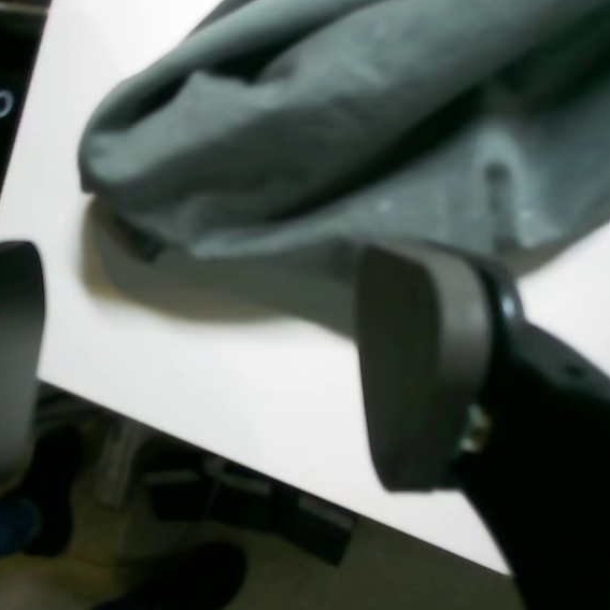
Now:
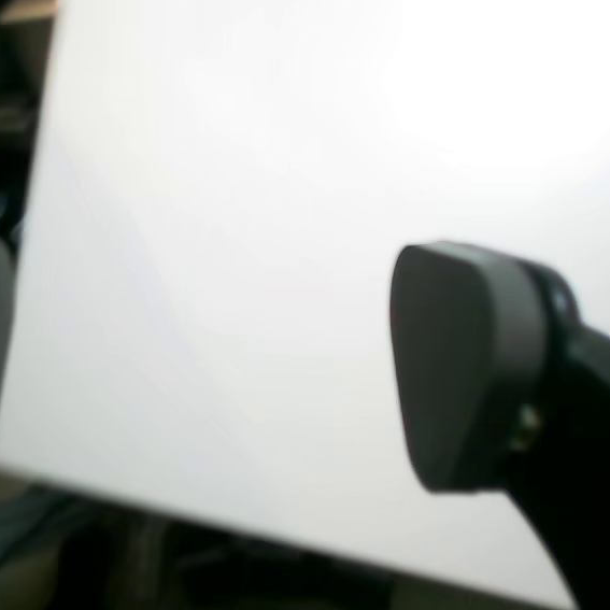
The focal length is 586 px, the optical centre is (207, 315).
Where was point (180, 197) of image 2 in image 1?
hidden
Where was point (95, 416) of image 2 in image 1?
[72, 318]
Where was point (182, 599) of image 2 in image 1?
[146, 512]
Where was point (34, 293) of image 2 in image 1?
[26, 178]
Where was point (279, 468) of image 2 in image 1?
[254, 399]
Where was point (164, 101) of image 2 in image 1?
out of view
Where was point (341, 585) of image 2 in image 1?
[301, 523]
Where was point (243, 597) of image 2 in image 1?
[205, 519]
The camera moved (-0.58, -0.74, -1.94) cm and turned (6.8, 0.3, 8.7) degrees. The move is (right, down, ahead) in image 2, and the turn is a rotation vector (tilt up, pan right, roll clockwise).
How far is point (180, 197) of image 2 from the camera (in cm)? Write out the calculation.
In image 1: hidden, so can't triangulate
Estimated depth ≈ 30.0 cm
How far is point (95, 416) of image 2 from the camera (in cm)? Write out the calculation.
In image 1: (72, 318)
Lens distortion: small
Corrected for the turn = (72, 318) rotated by (-6.8, -0.3, -8.7) degrees = (75, 409)
Parallax in x = 75 − 95 = -20 px
Pixels from centre = 75 − 207 = -132 px
Depth = (focal length × move right − pixels from centre × move ahead) ÷ parallax = (586 × (-0.58) − (-132) × (-1.94)) ÷ (-20) = (-339.88 − 256.08) ÷ (-20) = -595.96 ÷ (-20) = 29.8 cm
